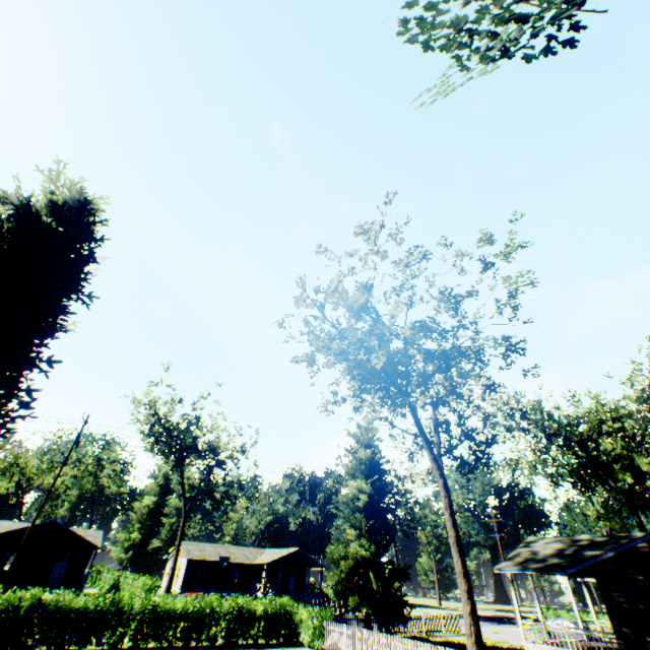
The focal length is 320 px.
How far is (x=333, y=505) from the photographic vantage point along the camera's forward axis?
69.0m

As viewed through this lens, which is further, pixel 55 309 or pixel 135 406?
pixel 135 406

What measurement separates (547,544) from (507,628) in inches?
873

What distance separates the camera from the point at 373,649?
16547 mm

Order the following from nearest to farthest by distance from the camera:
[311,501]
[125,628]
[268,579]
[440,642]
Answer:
1. [125,628]
2. [440,642]
3. [268,579]
4. [311,501]

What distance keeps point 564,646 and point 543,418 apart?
2944cm

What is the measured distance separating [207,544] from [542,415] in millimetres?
53527

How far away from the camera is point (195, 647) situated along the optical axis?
17734 mm

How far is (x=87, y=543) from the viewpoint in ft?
116

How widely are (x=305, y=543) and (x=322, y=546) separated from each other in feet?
12.0

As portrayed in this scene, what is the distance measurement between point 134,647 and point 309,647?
32.4 ft

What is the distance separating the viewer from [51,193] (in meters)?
16.2

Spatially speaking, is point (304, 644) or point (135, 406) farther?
point (135, 406)

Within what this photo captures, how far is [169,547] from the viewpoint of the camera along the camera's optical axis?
7588cm

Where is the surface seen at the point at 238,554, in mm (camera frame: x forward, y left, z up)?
(51781, 13835, -36490)

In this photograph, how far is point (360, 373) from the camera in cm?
2239

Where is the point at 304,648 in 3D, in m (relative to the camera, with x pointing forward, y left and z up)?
(19.53, 1.25, -19.44)

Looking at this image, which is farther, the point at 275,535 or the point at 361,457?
the point at 275,535

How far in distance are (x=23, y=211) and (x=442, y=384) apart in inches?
1015

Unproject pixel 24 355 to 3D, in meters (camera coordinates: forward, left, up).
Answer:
(12.76, 11.78, -1.22)

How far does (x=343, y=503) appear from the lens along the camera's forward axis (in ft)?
94.1

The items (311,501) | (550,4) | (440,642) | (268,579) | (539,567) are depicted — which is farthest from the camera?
(311,501)

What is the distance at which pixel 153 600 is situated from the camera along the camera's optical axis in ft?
58.3
